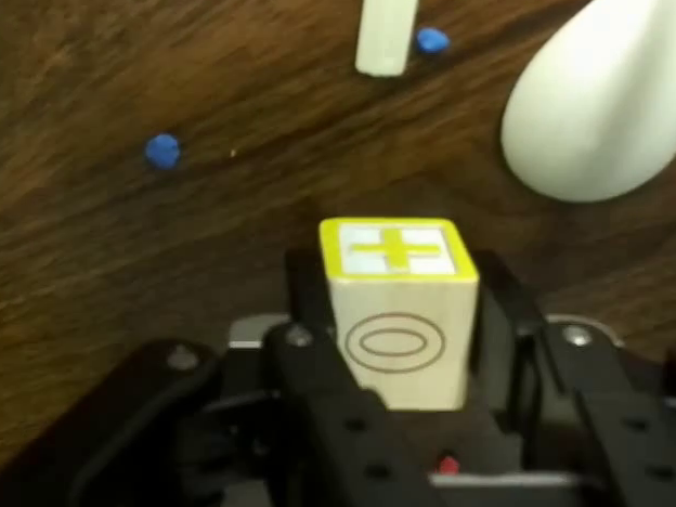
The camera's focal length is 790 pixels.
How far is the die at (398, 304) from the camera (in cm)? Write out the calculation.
Real span: about 3.9 cm
Opposite edges: (398, 219), (398, 408)
Span in the image = 408 - 219 = 189 px
Distance from the camera = focal length * real span / span in the image = 790 * 3.9 / 189 = 16.3 cm
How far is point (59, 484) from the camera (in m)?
0.094
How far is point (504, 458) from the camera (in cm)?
19.5
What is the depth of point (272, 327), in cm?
13.3
